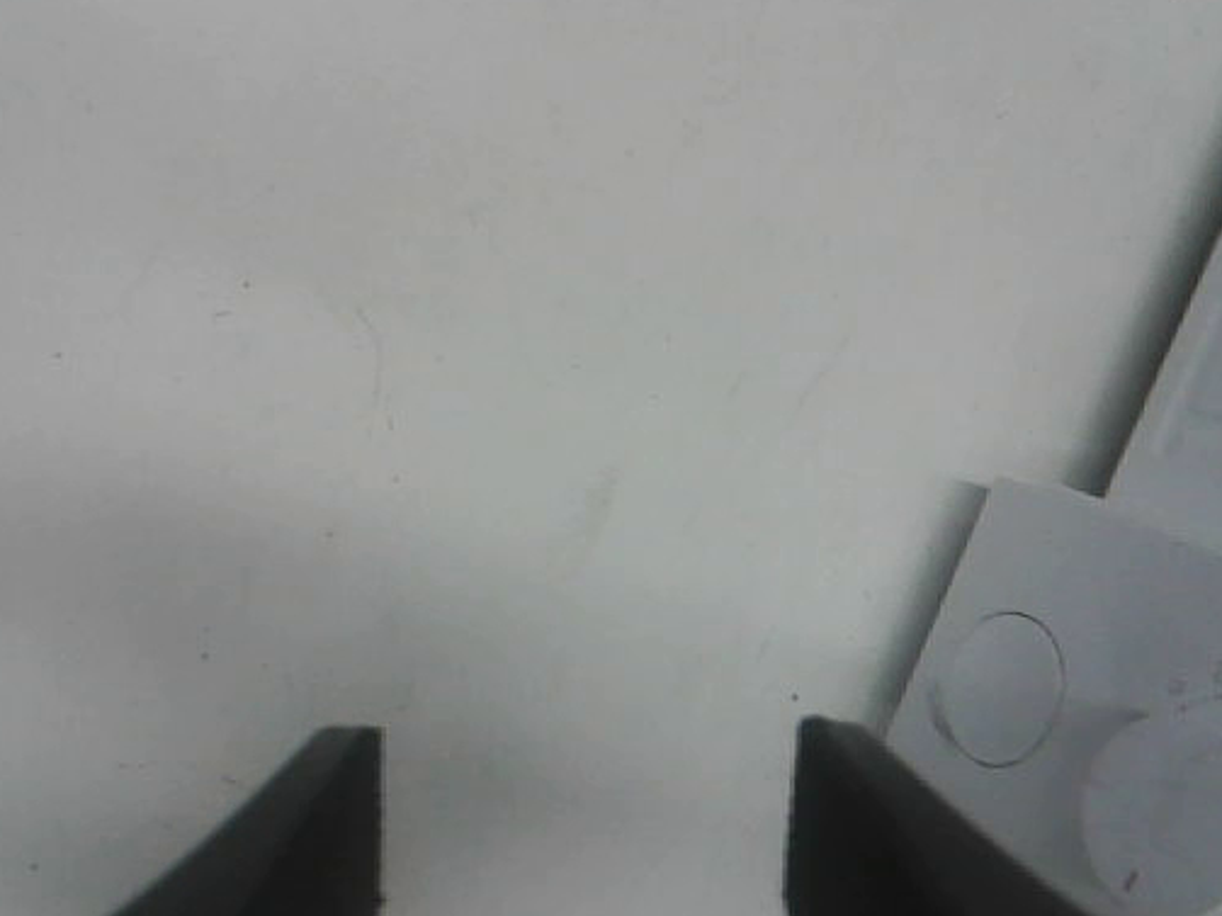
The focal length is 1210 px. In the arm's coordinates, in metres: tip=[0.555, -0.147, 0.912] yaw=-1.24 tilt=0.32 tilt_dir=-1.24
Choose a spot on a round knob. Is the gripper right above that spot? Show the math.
Round knob: at (1198, 820)
Where the gripper would land: (343, 396)
Offset right in the image ≈ 0.128 m
Offset up in the image ≈ -0.055 m
Image right, in the arm's axes = (cos(yaw), sin(yaw)) = (cos(-1.24), sin(-1.24)) = (0.325, -0.946)
Image up, in the arm's axes = (-sin(yaw), cos(yaw)) = (0.946, 0.325)
Move = offset right × image right + offset up × image up = 0.128 × (0.325, -0.946) + (-0.055) × (0.946, 0.325) = (-0.010, -0.139) m
Goal = tip + move = (0.555, -0.147) + (-0.010, -0.139) = (0.545, -0.286) m
Distance to move = √((-0.010)² + (-0.139)²) = 0.139 m
Lined up (within 0.02 m)? 0.139 ≥ 0.02, so no
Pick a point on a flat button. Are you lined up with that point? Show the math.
Flat button: at (1004, 688)
Where the gripper would land: (343, 396)
Offset right in the image ≈ 0.143 m
Offset up in the image ≈ -0.069 m
Image right, in the arm's axes = (cos(yaw), sin(yaw)) = (cos(-1.24), sin(-1.24)) = (0.325, -0.946)
Image up, in the arm's axes = (-sin(yaw), cos(yaw)) = (0.946, 0.325)
Move = offset right × image right + offset up × image up = 0.143 × (0.325, -0.946) + (-0.069) × (0.946, 0.325) = (-0.019, -0.158) m
Goal = tip + move = (0.555, -0.147) + (-0.019, -0.158) = (0.536, -0.305) m
Distance to move = √((-0.019)² + (-0.158)²) = 0.159 m
Lined up (within 0.02 m)? 0.159 ≥ 0.02, so no
